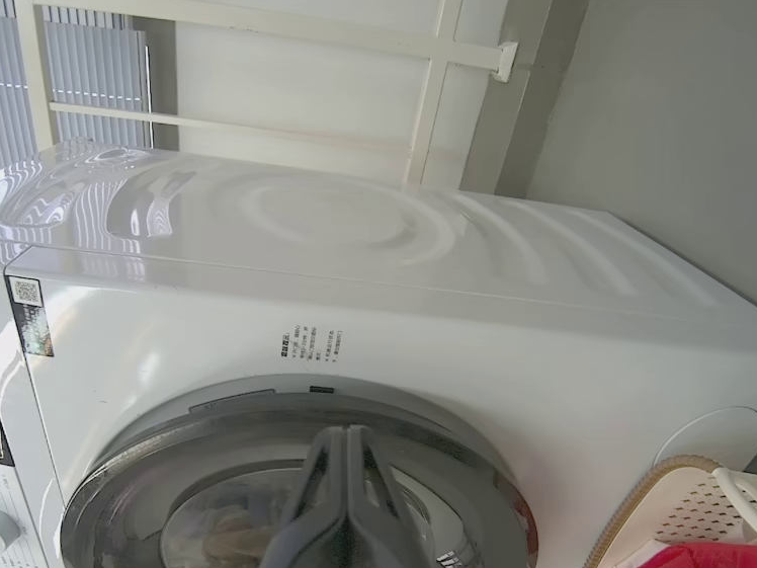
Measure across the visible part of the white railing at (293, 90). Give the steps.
Physical size ≈ 83.4 cm
Edge pixels: (27, 90), (440, 90)
Apparent size = 440 - 27 = 413 px
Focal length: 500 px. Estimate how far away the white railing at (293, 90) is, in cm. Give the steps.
Depth = focal length × physical size / apparent size = 500 × 83.4 / 413 = 101.0 cm
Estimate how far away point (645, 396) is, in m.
0.415
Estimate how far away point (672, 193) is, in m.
0.625
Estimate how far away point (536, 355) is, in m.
0.394
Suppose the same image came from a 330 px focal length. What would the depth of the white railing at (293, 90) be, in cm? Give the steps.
Depth = focal length × physical size / apparent size = 330 × 83.4 / 413 = 66.6 cm
